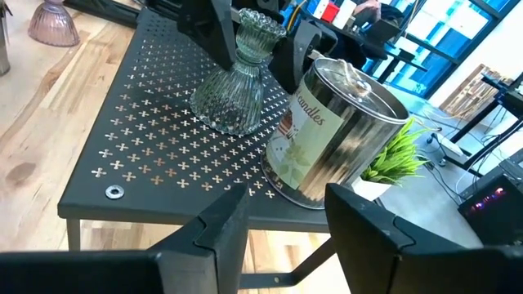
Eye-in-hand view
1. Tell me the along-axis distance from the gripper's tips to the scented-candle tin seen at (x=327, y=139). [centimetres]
About 6.5 centimetres, forward only.
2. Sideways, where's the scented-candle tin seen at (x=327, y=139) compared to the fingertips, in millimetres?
For the scented-candle tin seen at (x=327, y=139): 28 millimetres right.
